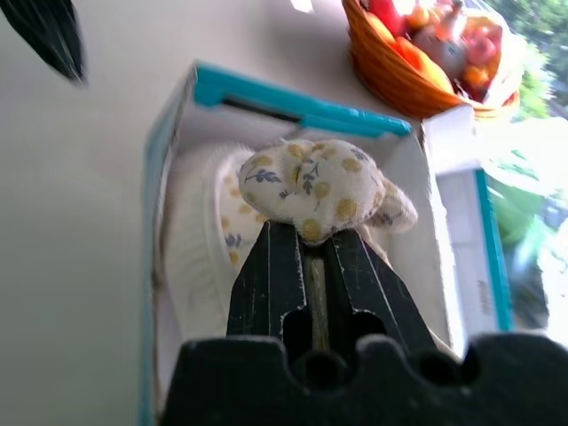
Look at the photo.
Between pixel 520,227 and pixel 430,391, which is nearer the lens?
=> pixel 430,391
how far away is pixel 520,227 from pixel 526,190
=> about 4.8 cm
How much more depth does pixel 493,122 have than pixel 266,203?
=> about 37.3 cm
closer one? pixel 254,194 / pixel 526,190
=> pixel 254,194
Find the distance between pixel 300,385 and the camera.
=> about 5.3 cm
Please compute the straight-line distance between pixel 493,122 and pixel 300,385.
=> about 52.1 cm
